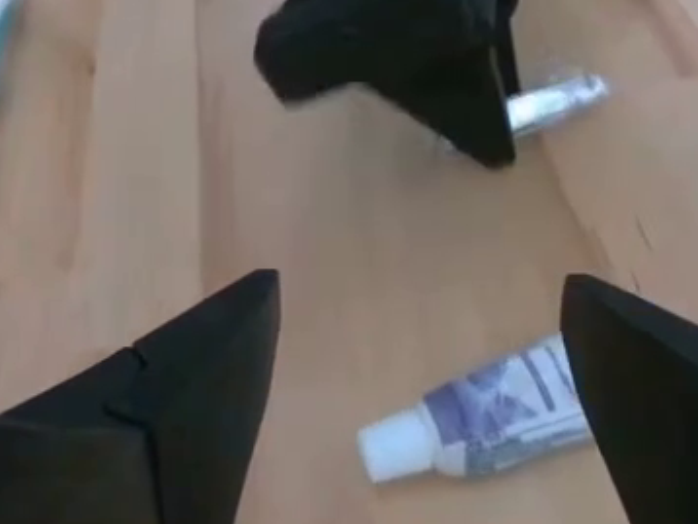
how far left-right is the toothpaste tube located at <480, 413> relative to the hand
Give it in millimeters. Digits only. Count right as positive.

19

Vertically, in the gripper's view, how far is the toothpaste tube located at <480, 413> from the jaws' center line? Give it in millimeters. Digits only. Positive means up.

-65

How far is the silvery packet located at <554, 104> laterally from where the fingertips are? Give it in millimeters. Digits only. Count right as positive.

63

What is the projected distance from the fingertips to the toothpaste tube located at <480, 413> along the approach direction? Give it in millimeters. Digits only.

46

